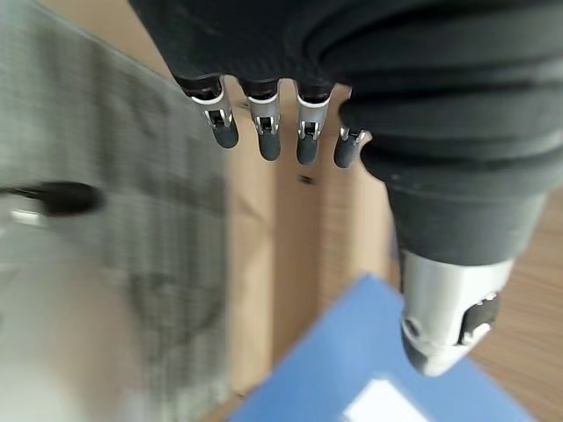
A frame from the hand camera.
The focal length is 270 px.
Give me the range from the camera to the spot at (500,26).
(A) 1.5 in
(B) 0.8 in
(A) 1.5 in
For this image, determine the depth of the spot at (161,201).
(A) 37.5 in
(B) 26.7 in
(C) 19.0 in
(B) 26.7 in
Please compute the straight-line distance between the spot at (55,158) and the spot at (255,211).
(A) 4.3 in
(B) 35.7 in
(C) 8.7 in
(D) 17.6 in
(D) 17.6 in
